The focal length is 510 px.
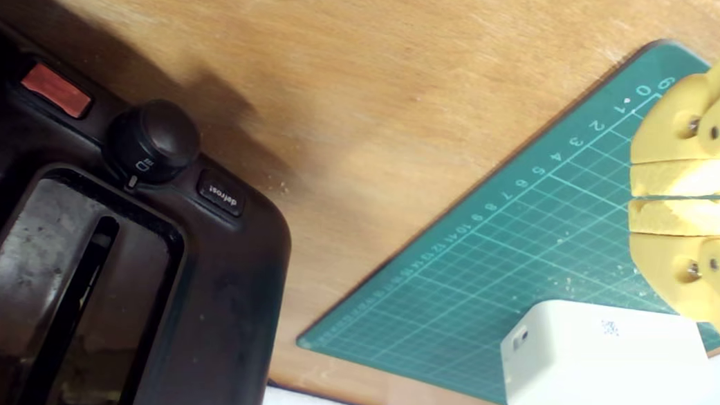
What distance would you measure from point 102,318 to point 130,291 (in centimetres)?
1.6

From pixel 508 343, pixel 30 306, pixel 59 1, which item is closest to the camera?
pixel 30 306

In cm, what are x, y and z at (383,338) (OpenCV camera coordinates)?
(2.3, 13.4, 51.0)

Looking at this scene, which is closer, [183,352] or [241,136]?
[183,352]

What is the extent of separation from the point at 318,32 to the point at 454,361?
39.5 centimetres

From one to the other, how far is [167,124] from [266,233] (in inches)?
3.34

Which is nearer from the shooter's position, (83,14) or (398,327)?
(83,14)

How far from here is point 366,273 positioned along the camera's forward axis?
423 mm

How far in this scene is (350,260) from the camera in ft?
1.343

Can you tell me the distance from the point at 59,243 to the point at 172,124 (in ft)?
0.231

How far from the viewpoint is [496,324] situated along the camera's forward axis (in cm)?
46.8

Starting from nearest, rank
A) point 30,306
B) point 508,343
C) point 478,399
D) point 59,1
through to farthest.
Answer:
point 30,306
point 59,1
point 508,343
point 478,399

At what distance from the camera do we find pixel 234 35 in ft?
0.844

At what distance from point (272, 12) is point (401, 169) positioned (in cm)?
12.4

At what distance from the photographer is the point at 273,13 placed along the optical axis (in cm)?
24.6

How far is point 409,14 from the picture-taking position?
0.794 ft

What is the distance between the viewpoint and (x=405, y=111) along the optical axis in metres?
0.287

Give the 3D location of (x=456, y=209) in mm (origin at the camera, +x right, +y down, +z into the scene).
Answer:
(64, 5, 346)

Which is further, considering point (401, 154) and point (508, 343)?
point (508, 343)

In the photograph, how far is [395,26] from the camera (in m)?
0.247

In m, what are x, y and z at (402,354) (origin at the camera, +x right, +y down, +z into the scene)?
(0.044, 0.156, 0.534)

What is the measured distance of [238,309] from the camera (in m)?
0.256

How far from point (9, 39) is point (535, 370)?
1.322 ft
